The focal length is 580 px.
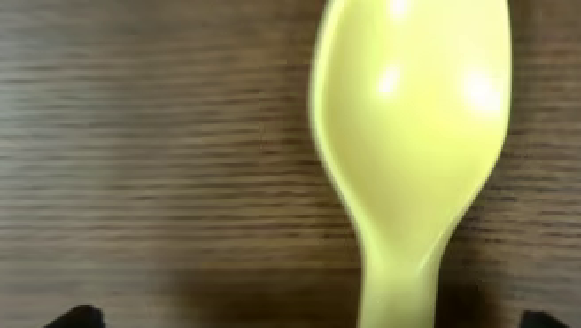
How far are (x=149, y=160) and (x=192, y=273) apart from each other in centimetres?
2.3

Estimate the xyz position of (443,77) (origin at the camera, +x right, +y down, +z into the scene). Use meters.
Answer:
(0.026, -0.015, 0.096)

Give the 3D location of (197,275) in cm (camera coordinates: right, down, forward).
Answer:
(-1.7, 2.1, 11.1)

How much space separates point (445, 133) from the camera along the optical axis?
3.81 inches

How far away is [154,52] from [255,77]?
0.020 metres

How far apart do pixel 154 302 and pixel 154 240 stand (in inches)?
0.47

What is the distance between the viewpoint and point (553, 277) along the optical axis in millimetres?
103

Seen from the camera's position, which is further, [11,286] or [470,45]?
[11,286]

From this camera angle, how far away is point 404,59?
96 mm

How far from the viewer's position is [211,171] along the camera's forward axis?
10.9 centimetres

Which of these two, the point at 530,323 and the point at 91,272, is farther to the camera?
the point at 91,272

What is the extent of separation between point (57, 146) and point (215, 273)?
0.039m

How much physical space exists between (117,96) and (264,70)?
0.029 meters

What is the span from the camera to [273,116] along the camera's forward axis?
0.349 ft

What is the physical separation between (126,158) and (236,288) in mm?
32

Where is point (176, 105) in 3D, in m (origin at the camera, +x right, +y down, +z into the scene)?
(-0.021, -0.011, 0.108)

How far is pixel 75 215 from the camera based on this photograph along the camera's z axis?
11.3 cm

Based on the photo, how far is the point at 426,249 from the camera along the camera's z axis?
100mm

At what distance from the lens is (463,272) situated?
10.5cm

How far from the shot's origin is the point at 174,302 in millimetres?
112
